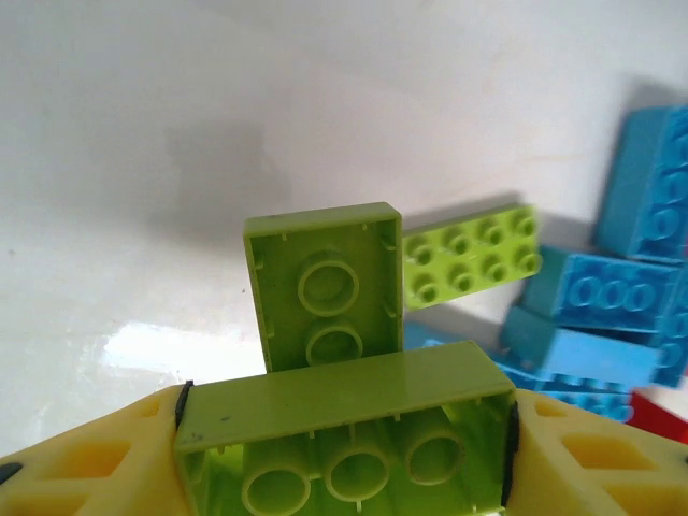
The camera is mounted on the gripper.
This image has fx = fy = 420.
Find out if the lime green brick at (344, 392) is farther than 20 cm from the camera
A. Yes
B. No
B

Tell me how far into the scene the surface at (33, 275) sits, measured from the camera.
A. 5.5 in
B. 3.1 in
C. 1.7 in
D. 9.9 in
A

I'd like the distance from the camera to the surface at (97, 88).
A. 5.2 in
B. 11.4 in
A

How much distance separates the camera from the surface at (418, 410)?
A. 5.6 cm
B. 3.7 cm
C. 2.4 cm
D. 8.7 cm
D

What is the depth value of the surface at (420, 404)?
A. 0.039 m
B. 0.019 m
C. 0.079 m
C

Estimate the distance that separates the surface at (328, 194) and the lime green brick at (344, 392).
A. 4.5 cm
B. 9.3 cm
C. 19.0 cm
B

